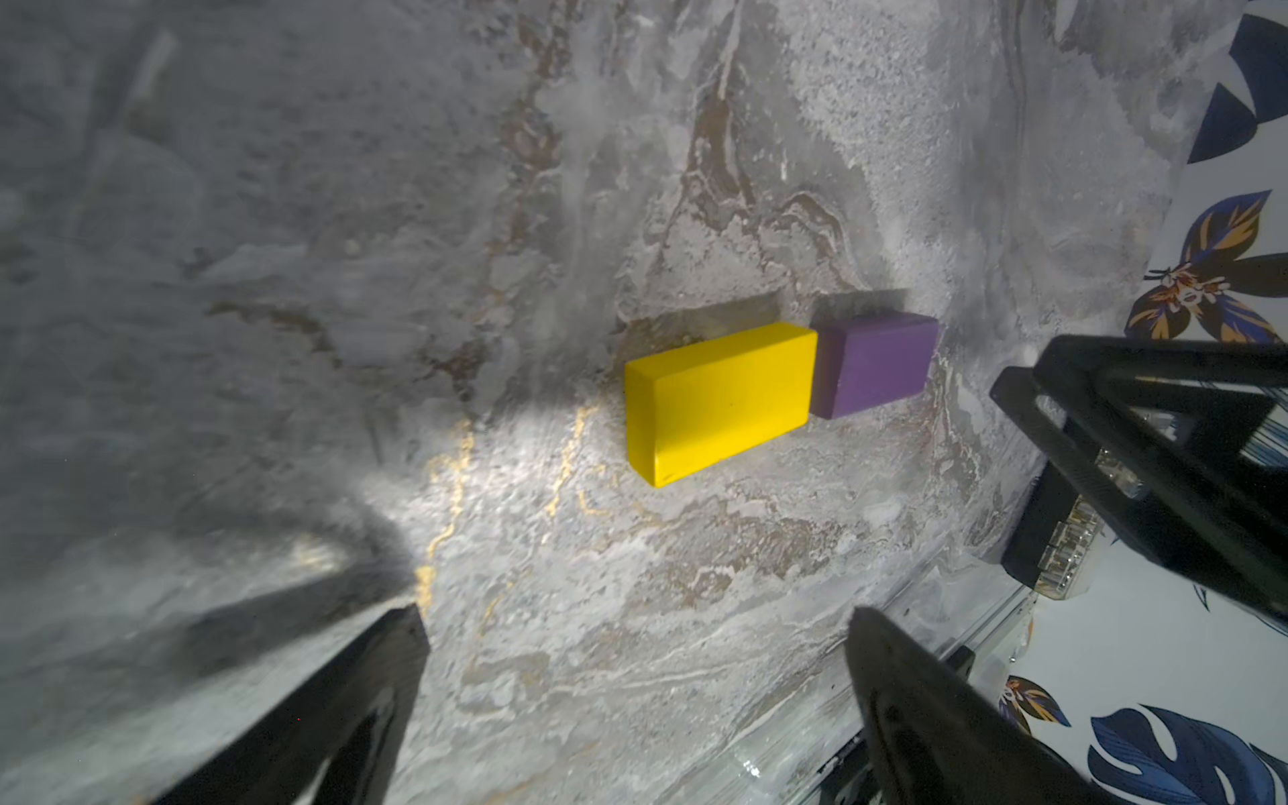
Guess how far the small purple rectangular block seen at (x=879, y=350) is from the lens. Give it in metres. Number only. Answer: 0.156
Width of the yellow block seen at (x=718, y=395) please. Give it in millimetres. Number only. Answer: 31
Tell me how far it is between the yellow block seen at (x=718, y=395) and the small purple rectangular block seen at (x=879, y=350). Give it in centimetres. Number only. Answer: 7.4
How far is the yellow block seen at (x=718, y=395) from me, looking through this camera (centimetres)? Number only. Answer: 12.0
